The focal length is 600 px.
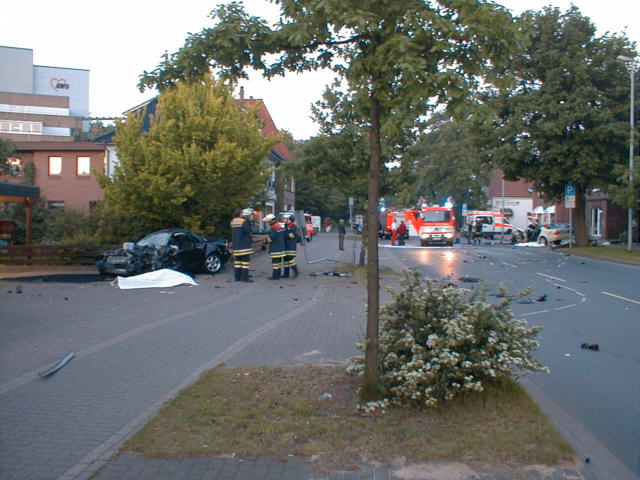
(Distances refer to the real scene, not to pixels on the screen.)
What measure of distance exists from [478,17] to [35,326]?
8182mm

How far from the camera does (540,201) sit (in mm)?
74125

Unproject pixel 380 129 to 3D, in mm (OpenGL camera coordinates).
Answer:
(591, 1080, -5895)

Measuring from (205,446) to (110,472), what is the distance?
717 mm

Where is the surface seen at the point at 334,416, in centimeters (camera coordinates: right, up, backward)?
(13, -154, -525)

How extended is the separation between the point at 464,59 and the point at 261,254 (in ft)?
78.3

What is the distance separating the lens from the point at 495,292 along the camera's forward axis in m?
14.7

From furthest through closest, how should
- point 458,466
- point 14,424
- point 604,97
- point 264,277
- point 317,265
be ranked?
point 604,97
point 317,265
point 264,277
point 14,424
point 458,466

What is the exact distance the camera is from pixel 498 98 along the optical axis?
97.9ft

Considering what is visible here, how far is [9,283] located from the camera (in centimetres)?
1600

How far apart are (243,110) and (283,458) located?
20.5 m

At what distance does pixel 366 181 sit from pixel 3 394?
1304cm

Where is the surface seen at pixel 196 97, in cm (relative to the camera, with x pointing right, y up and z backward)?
(-424, 490, -2073)

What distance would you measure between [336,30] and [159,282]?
10.9 meters

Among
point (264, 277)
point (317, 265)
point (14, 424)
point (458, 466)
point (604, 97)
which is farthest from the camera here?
point (604, 97)

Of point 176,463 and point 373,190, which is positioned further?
point 373,190

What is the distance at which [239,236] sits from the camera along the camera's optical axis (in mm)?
16172

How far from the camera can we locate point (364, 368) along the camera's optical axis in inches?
227

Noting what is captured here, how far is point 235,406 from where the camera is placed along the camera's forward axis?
5508mm

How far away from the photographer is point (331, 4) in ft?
17.4

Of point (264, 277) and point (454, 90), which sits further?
point (264, 277)

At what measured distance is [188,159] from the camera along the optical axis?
1889 cm

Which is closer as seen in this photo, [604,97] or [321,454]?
[321,454]
